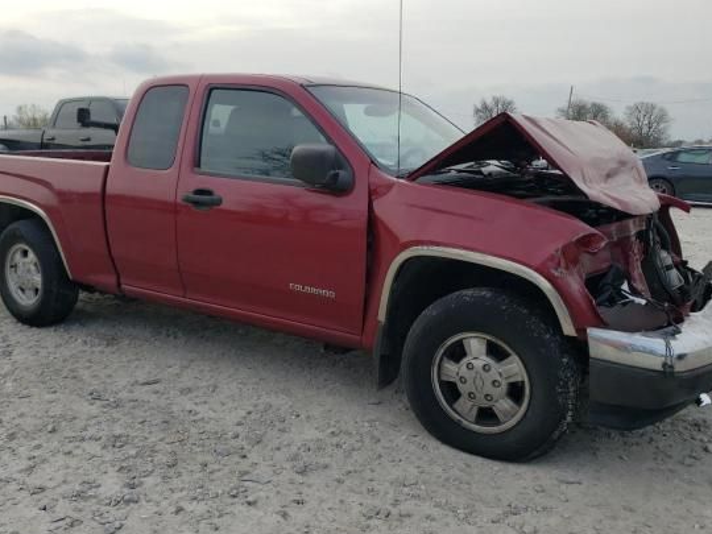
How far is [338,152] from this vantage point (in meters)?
3.77

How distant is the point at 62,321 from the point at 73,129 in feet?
25.5

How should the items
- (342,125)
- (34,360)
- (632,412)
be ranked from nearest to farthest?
(632,412) → (342,125) → (34,360)

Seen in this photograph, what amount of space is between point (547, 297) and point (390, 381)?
104 cm

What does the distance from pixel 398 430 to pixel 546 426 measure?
823 millimetres

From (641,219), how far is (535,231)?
3.18ft

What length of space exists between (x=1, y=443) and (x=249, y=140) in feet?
6.77

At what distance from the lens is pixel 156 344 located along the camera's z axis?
5.06m

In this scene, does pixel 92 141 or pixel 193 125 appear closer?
pixel 193 125

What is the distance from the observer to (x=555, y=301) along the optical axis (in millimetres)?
3171

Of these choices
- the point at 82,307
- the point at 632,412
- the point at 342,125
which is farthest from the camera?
the point at 82,307

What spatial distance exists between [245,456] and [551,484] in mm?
1420

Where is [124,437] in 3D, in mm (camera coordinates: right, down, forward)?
(-1167, 857, 3631)

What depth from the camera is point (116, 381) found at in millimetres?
4372

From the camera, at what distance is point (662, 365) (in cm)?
305

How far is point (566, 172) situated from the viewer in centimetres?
327

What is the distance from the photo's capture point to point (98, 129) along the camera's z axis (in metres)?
11.7

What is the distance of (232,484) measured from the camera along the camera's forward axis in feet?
10.5

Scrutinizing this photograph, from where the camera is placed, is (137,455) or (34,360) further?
(34,360)

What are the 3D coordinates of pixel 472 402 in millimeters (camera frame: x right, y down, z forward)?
(554, 645, 3466)

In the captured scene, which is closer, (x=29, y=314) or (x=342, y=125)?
(x=342, y=125)

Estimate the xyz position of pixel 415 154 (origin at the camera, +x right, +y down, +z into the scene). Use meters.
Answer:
(0.35, -0.66, 4.24)

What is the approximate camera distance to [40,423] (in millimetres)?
3752
